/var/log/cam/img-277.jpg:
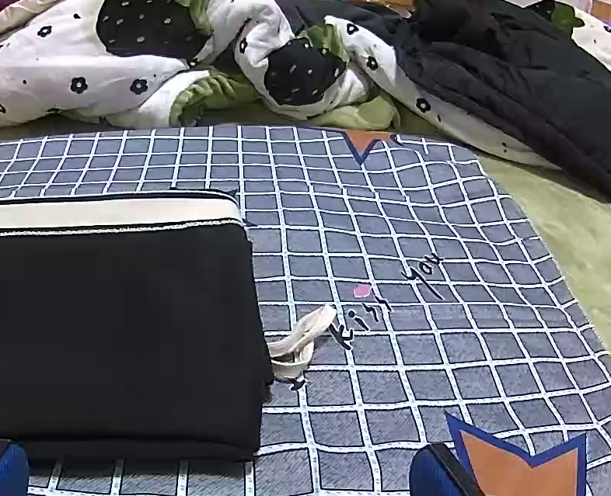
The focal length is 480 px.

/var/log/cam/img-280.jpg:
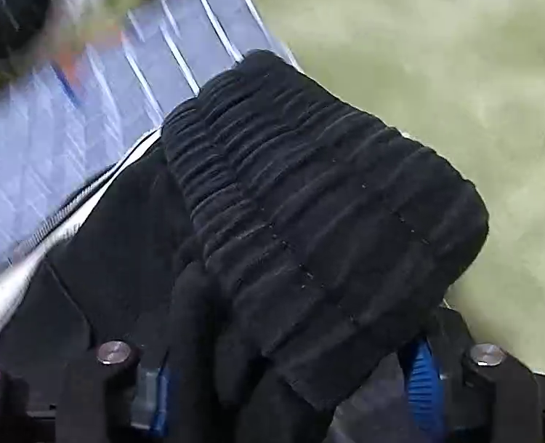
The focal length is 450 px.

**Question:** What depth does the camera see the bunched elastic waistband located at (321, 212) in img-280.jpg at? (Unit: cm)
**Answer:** I'd say 11.0 centimetres.

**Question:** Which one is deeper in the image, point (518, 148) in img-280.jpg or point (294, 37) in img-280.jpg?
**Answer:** Point (294, 37) in img-280.jpg is deeper.

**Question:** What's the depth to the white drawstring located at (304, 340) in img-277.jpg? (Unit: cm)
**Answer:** Somewhere near 36.3 centimetres.

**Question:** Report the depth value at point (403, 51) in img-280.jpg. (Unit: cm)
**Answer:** The camera is 29.0 centimetres from point (403, 51) in img-280.jpg.

